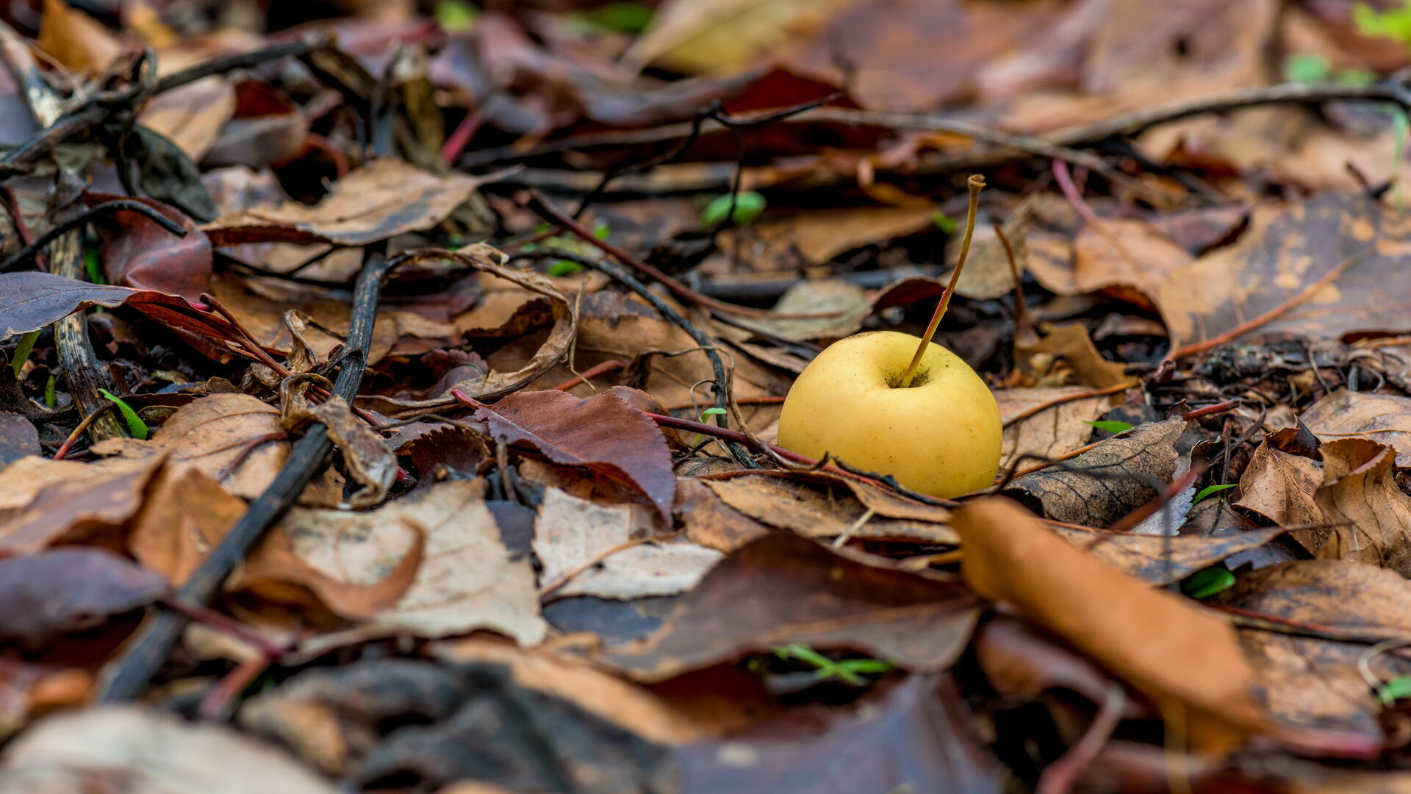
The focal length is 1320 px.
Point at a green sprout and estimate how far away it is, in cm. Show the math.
Location: (835, 666)
Endpoints: (775, 653), (889, 671)
Span in pixels = √((889 - 775)² + (671 - 653)²) = 115 px
Actual span ≈ 1.4 cm
Depth = focal length × actual span / span in pixels = 1320 × 1.4 / 115 = 16.1 cm
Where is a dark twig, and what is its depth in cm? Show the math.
Location: (263, 509)
Endpoints: (123, 700), (398, 259)
Span in pixels = √((398 - 123)² + (700 - 259)²) = 520 px
Actual span ≈ 6.2 cm
Depth = focal length × actual span / span in pixels = 1320 × 6.2 / 520 = 15.7 cm
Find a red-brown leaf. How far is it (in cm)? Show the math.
Location: (590, 438)
Endpoints: (478, 409), (675, 475)
Span in pixels = √((675 - 478)² + (475 - 409)²) = 208 px
Actual span ≈ 3.0 cm
Depth = focal length × actual span / span in pixels = 1320 × 3.0 / 208 = 19.0 cm
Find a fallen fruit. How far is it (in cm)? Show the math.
Location: (892, 415)
Endpoints: (794, 384), (999, 444)
Span in pixels = √((999 - 794)² + (444 - 384)²) = 214 px
Actual span ≈ 3.1 cm
Depth = focal length × actual span / span in pixels = 1320 × 3.1 / 214 = 19.1 cm
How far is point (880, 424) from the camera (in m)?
0.190
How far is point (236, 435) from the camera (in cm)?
18.2
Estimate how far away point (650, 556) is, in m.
0.176
